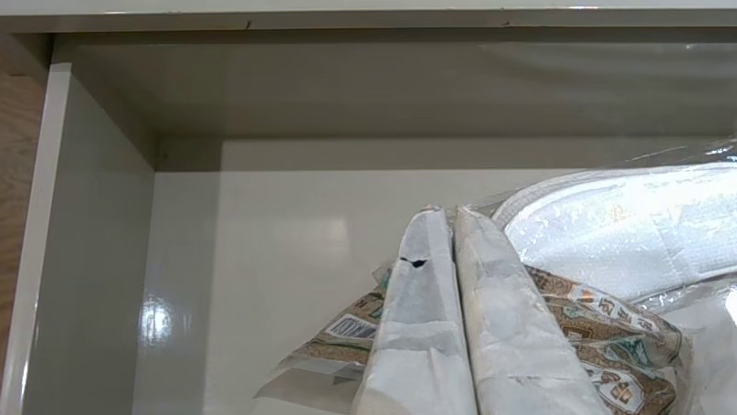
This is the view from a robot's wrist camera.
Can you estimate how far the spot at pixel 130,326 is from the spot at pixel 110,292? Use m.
approximately 0.042 m

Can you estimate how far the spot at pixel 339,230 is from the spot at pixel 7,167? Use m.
approximately 0.735 m

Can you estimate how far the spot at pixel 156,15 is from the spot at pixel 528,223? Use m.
approximately 0.307 m

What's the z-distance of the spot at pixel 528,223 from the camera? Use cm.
approximately 47.9 cm

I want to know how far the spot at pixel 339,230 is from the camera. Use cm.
approximately 53.0 cm

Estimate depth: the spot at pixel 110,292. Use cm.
approximately 46.0 cm

